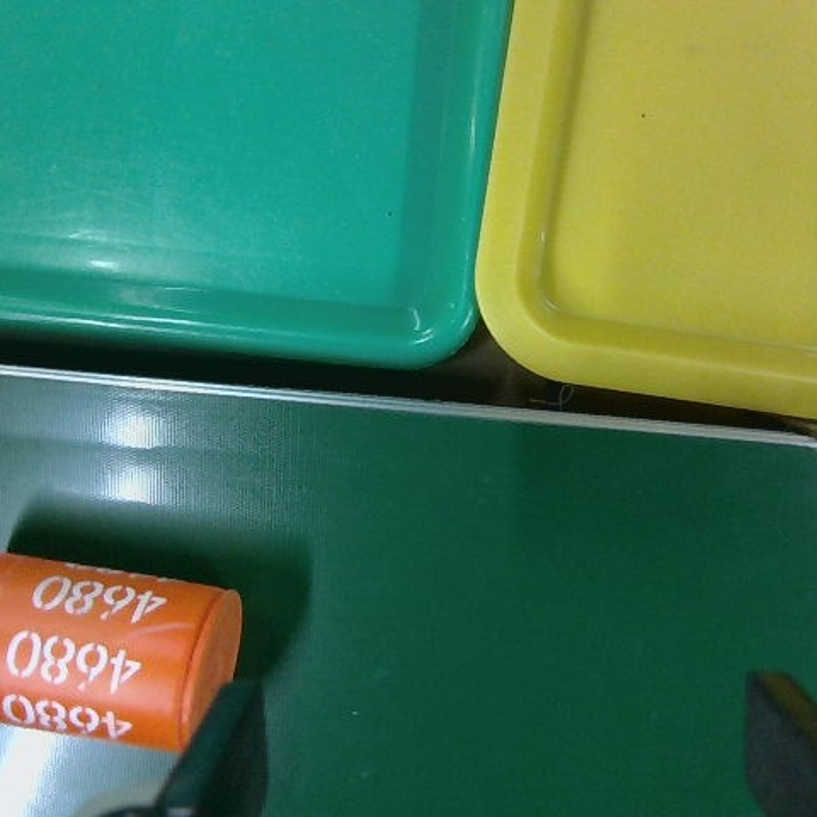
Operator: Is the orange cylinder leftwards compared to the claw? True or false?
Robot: True
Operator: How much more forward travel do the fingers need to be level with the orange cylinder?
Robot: ~4.7 cm
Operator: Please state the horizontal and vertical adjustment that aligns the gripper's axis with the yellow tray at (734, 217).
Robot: Right: 9.6 cm, up: 11.3 cm
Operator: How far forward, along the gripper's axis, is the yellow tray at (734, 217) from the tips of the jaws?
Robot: ~14.5 cm
